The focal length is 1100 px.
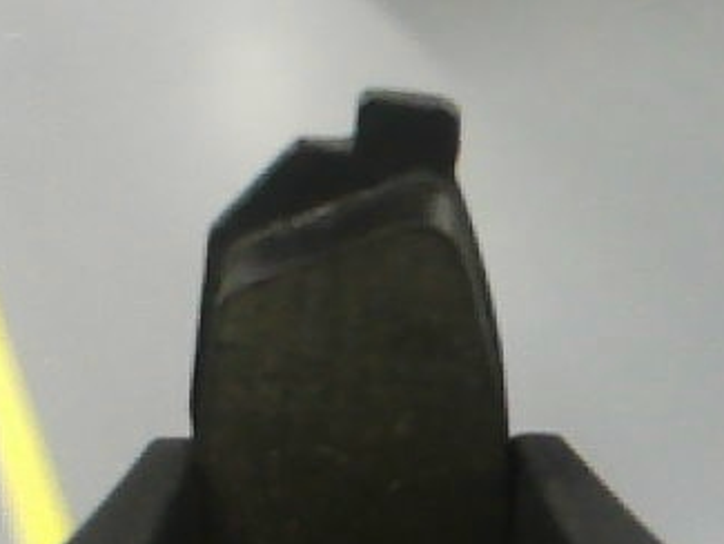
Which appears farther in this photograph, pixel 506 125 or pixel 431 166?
pixel 506 125

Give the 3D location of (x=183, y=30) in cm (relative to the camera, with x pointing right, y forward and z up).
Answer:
(-37.0, 226.3, 50.3)

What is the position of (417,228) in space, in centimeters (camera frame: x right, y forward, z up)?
(0.6, 11.4, 0.5)

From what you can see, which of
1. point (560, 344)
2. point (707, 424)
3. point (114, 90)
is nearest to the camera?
point (707, 424)

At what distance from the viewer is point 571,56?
216.8cm

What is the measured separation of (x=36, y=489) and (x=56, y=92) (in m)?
0.954

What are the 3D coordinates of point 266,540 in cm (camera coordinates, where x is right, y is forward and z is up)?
(-1.1, 12.3, -3.0)

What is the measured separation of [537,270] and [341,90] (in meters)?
0.605

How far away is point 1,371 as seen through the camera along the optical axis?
4.996 feet

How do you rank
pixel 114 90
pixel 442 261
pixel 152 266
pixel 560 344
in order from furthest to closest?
pixel 114 90, pixel 152 266, pixel 560 344, pixel 442 261

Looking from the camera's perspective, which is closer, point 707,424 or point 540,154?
point 707,424

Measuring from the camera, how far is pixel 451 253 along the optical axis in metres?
0.115

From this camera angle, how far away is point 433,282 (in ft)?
0.378

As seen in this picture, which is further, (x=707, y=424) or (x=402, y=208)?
(x=707, y=424)

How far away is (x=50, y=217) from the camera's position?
5.844 feet

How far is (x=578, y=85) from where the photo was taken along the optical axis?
2.083m

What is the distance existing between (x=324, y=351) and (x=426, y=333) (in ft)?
0.036

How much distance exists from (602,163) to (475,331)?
5.979ft

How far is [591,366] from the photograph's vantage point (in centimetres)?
151.3

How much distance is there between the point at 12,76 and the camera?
2.123m

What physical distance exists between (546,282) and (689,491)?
409 mm

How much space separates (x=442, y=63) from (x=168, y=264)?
769mm

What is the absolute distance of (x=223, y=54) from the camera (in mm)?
2187
